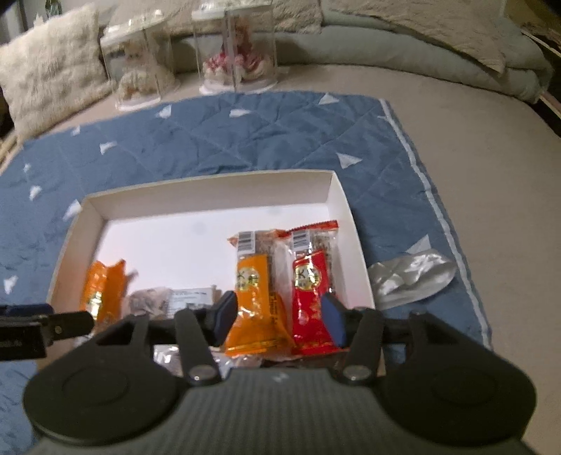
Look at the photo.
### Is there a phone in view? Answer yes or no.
No.

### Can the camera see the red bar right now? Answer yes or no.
Yes.

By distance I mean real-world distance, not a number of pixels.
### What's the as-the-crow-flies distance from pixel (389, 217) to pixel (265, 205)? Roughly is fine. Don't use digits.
Six inches.

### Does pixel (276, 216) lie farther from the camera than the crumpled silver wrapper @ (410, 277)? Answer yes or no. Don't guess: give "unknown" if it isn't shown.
Yes.

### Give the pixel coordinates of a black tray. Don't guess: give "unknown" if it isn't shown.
unknown

